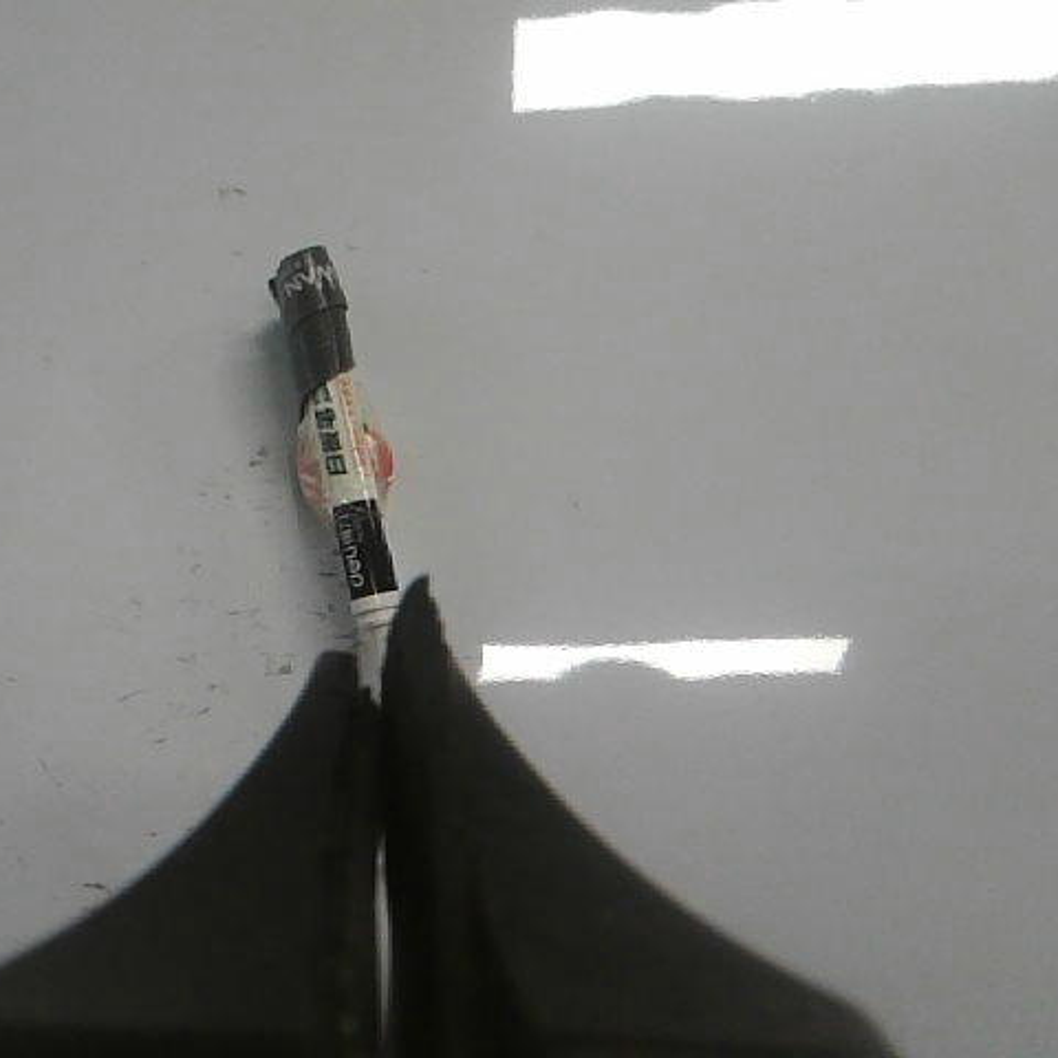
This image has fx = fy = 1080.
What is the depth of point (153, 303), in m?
0.357
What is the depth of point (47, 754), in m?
0.326
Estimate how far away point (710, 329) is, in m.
0.350
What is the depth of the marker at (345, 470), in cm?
33.2
